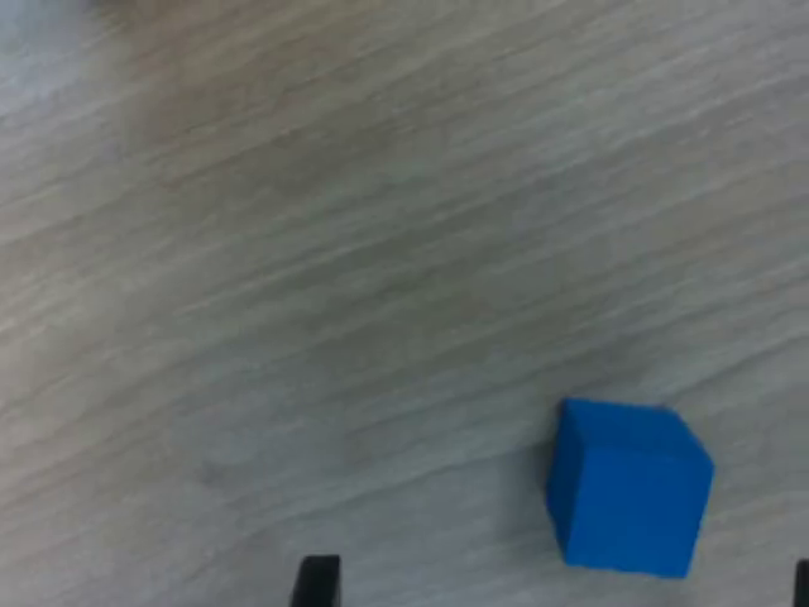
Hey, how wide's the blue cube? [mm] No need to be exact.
34 mm

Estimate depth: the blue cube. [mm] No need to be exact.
152 mm

